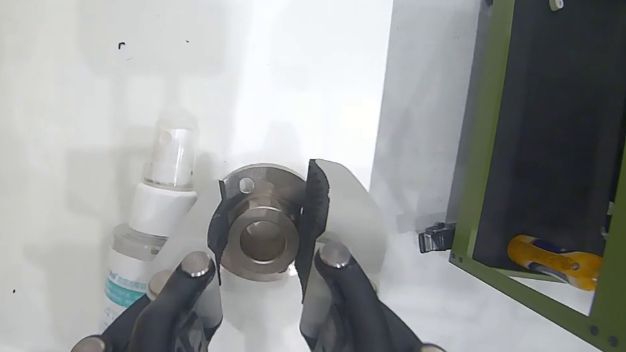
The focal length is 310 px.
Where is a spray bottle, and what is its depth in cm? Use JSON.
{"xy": [165, 196], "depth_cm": 14.5}
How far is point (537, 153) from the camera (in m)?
0.614
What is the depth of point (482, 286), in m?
0.771
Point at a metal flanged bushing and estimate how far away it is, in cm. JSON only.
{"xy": [265, 193], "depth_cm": 12.0}
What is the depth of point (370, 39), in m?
0.143
